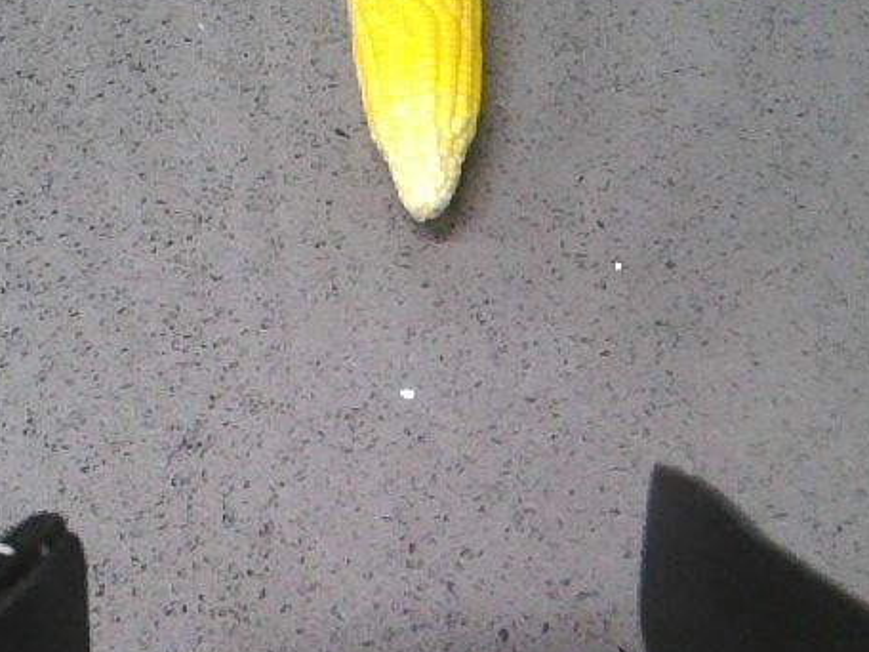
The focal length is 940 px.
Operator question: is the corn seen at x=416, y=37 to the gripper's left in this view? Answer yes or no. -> No.
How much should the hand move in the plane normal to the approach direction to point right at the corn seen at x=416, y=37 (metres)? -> 0.017 metres to the right / 0.048 metres up.
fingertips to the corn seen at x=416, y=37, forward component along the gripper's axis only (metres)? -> 0.235 metres.
